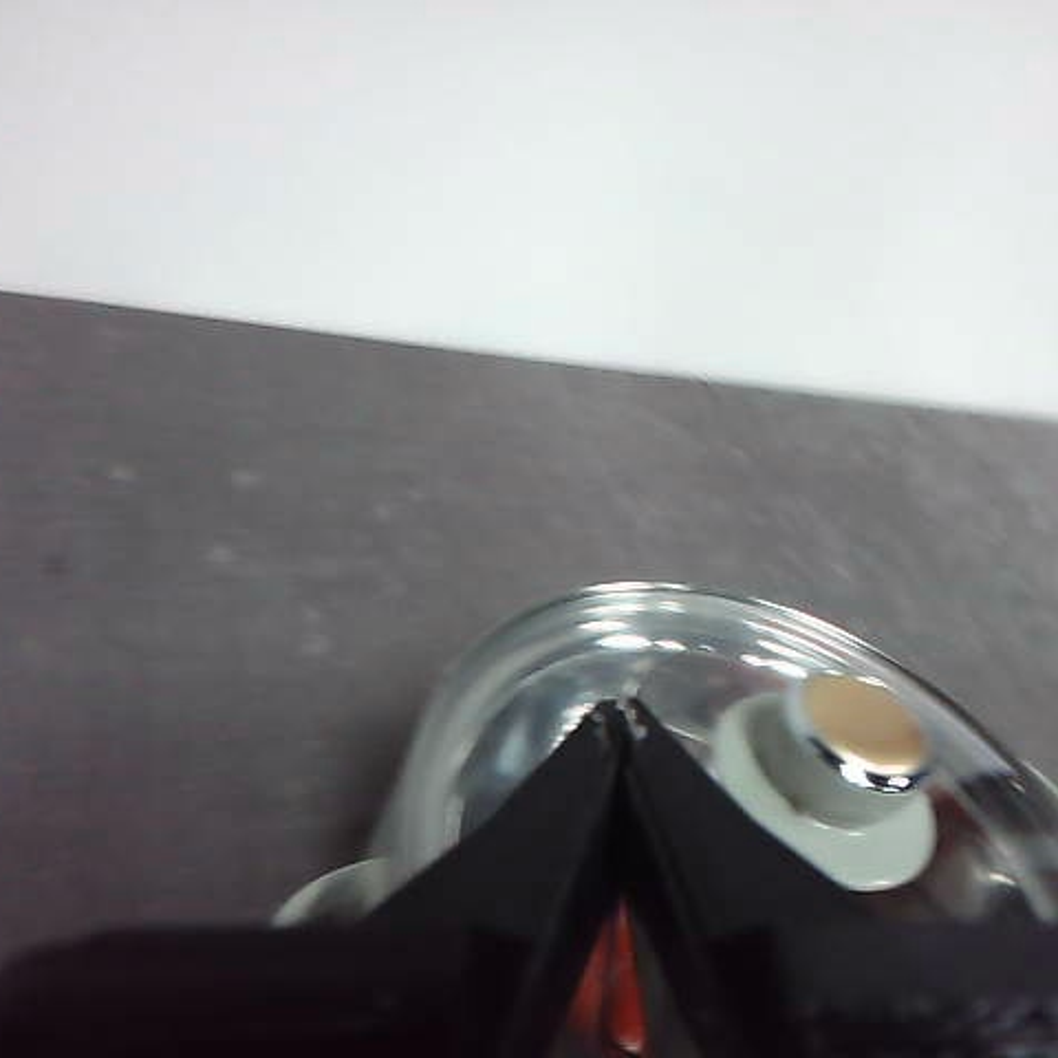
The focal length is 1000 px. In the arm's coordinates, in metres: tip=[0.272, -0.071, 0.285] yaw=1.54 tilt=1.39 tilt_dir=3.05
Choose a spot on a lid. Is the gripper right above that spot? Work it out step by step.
Lid: at (624, 664)
Spot straight below the gripper: below the picture
Gap right in the picture ≈ 0.046 m
Gap up in the picture ≈ 0.195 m
Picture right, in the arm's axes = (cos(yaw), sin(yaw)) = (cos(1.54), sin(1.54)) = (0.031, 1.000)
Picture up, in the arm's axes = (-sin(yaw), cos(yaw)) = (-1.000, 0.031)
Move = gap right × picture right + gap up × picture up = 0.046 × (0.031, 1.000) + 0.195 × (-1.000, 0.031) = (-0.194, 0.052) m
New position = tip + move = (0.272, -0.071) + (-0.194, 0.052) = (0.078, -0.019) m
Length of the move = √((-0.194)² + 0.052²) = 0.201 m
Lined up (within 0.02 m)? 0.201 ≥ 0.02, so no
